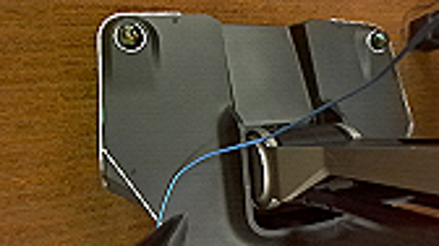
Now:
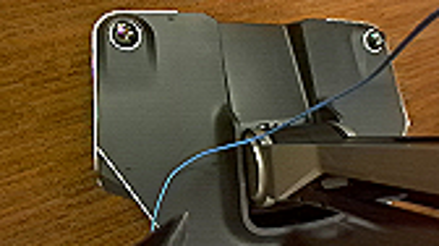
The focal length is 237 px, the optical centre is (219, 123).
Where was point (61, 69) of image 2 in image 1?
[81, 38]
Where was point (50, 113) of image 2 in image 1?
[62, 78]
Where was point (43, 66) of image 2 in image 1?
[65, 32]
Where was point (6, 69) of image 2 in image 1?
[30, 28]
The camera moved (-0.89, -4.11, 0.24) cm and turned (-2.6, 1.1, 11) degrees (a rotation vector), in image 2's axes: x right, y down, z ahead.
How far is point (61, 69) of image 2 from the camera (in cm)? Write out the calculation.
Same point in image 1: (81, 38)
Lens distortion: small
Corrected for the turn = (81, 38) rotated by (2.6, -1.1, -11) degrees = (58, 54)
Parallax in y = 54 - 69 = -15 px
Pixels from centre = 54 - 123 = -69 px
Depth = (focal length · move down - pixels from centre · move ahead) / parallax = (237 · (-4.11) - (-69) · 0.24) / (-15) = (-974.07 - (-16.56)) / (-15) = -957.51 / (-15) = 63.8 cm
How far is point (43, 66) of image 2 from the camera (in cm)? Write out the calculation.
Same point in image 1: (65, 32)
Lens distortion: small
Corrected for the turn = (65, 32) rotated by (2.6, -1.1, -11) degrees = (40, 51)
Parallax in y = 51 - 66 = -15 px
Pixels from centre = 51 - 123 = -72 px
Depth = (focal length · move down - pixels from centre · move ahead) / parallax = (237 · (-4.11) - (-72) · 0.24) / (-15) = (-974.07 - (-17.28)) / (-15) = -956.79 / (-15) = 63.8 cm
